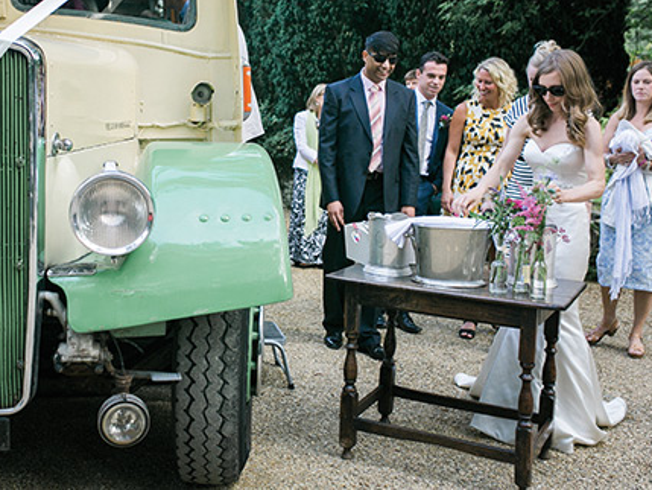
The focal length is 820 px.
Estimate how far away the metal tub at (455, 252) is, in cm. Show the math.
Edge pixels: (413, 243), (490, 243)
Actual size ≈ 30.6 cm
Size in pixels = 490 - 413 = 77 px
Depth = focal length · actual size / size in pixels = 820 · 30.6 / 77 = 325.9 cm
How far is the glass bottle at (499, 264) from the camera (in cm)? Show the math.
Edge pixels: (496, 240), (496, 293)
Actual size ≈ 20.8 cm
Size in pixels = 293 - 240 = 53 px
Depth = focal length · actual size / size in pixels = 820 · 20.8 / 53 = 321.8 cm
